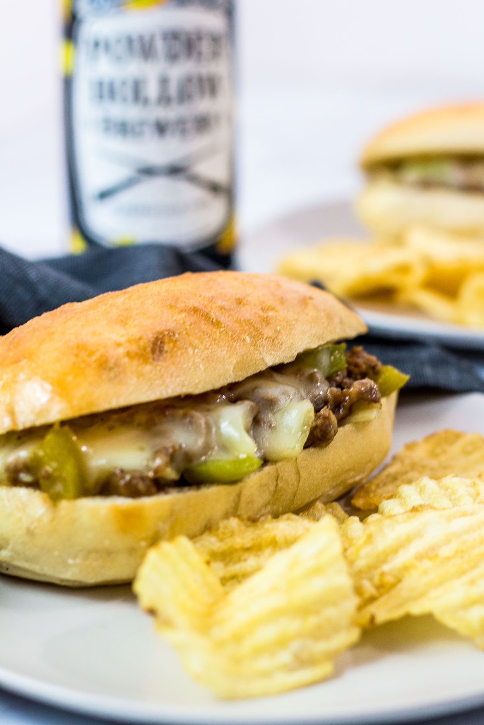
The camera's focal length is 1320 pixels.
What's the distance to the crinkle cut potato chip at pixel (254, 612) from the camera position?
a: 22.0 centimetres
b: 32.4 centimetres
b
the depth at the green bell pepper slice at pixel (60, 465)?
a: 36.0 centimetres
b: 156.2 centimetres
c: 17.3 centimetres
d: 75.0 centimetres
a
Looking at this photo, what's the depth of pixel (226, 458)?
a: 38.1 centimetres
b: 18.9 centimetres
a
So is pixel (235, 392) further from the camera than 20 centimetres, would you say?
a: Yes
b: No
a
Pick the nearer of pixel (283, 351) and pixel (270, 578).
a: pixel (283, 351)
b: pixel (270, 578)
b
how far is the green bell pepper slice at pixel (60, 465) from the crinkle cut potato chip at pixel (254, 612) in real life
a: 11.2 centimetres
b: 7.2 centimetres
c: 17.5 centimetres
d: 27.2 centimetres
b
